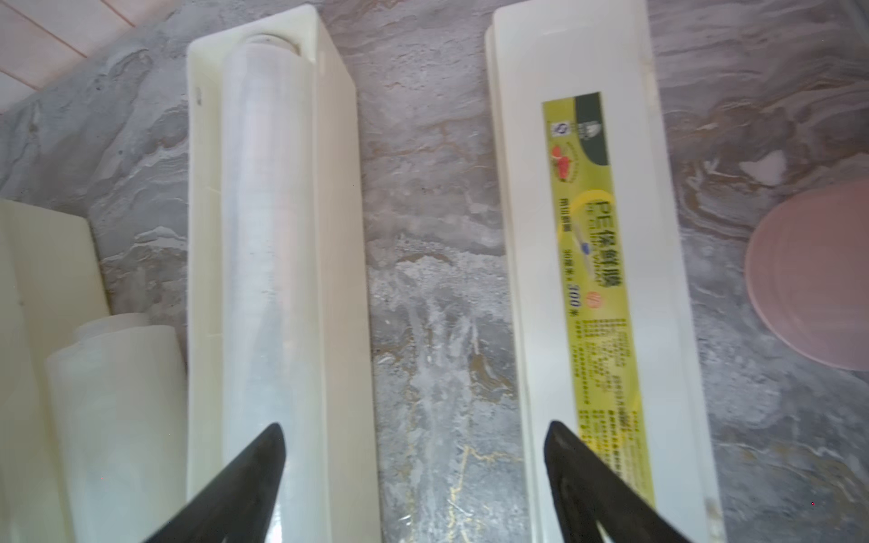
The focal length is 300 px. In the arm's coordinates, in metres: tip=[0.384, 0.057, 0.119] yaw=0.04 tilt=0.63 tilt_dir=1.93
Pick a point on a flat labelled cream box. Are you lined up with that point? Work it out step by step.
Flat labelled cream box: at (587, 234)
Spot straight below the gripper: (456, 371)
Error right in the picture ≈ 0.077 m
Error up in the picture ≈ 0.077 m
Picture right, in the arm's axes = (cos(yaw), sin(yaw)) = (cos(0.04), sin(0.04)) = (0.999, 0.040)
Picture up, in the arm's axes = (-sin(yaw), cos(yaw)) = (-0.040, 0.999)
Move = error right × picture right + error up × picture up = 0.077 × (0.999, 0.040) + 0.077 × (-0.040, 0.999) = (0.074, 0.080) m
Goal = tip + move = (0.384, 0.057) + (0.074, 0.080) = (0.458, 0.137) m
Distance to move = √(0.074² + 0.080²) = 0.109 m
Lined up (within 0.02 m)? 0.109 ≥ 0.02, so no
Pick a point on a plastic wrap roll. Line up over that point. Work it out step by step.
Plastic wrap roll: at (268, 234)
Spot straight below the gripper: (456, 371)
Error right in the picture ≈ -0.093 m
Error up in the picture ≈ 0.075 m
Picture right, in the arm's axes = (cos(yaw), sin(yaw)) = (cos(0.04), sin(0.04)) = (0.999, 0.040)
Picture up, in the arm's axes = (-sin(yaw), cos(yaw)) = (-0.040, 0.999)
Move = error right × picture right + error up × picture up = -0.093 × (0.999, 0.040) + 0.075 × (-0.040, 0.999) = (-0.096, 0.071) m
Goal = tip + move = (0.384, 0.057) + (-0.096, 0.071) = (0.288, 0.128) m
Distance to move = √((-0.096)² + 0.071²) = 0.119 m
Lined up before moving (within 0.02 m)? 0.119 ≥ 0.02, so no
